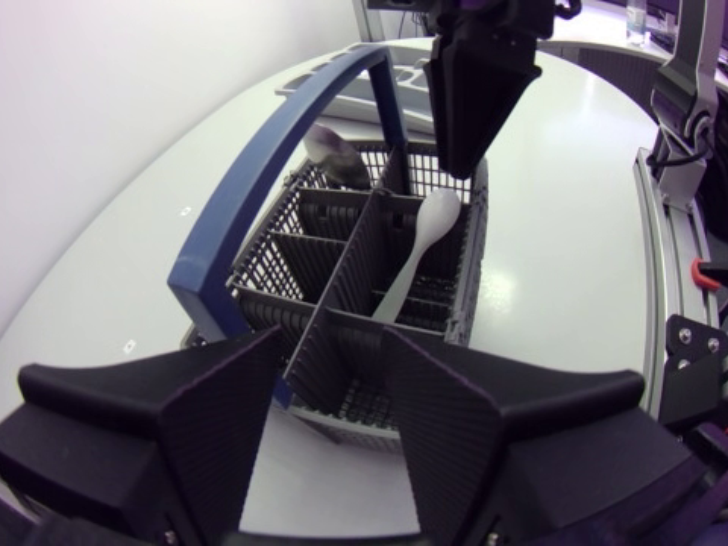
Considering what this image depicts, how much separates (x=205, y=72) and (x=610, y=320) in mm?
916

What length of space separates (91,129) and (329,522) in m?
0.750

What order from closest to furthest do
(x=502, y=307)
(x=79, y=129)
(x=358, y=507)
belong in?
(x=358, y=507), (x=502, y=307), (x=79, y=129)

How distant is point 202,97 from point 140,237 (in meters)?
0.447

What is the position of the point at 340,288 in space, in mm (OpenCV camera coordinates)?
(-15, 10, 224)

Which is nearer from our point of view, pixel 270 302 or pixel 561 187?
pixel 270 302

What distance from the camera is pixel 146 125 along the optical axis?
1.945 feet

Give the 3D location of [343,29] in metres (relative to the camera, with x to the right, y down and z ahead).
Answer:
(-0.058, -0.921, 1.068)

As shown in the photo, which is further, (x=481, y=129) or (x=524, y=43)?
(x=481, y=129)

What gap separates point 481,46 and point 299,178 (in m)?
0.179

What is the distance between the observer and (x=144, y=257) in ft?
1.410

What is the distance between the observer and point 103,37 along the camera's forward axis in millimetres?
410

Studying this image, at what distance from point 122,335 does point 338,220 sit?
0.315 m

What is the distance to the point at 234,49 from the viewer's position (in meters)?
0.718

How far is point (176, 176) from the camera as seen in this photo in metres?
0.554

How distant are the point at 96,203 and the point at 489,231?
0.724 m

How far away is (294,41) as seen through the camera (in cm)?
89.3

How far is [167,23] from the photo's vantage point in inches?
20.53

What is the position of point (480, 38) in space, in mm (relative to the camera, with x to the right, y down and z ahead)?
(62, -115, 136)

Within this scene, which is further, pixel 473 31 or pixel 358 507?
pixel 358 507

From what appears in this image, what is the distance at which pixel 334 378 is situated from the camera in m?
0.239

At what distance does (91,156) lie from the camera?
19.84 inches

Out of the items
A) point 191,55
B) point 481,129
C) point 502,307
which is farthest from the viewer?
point 191,55
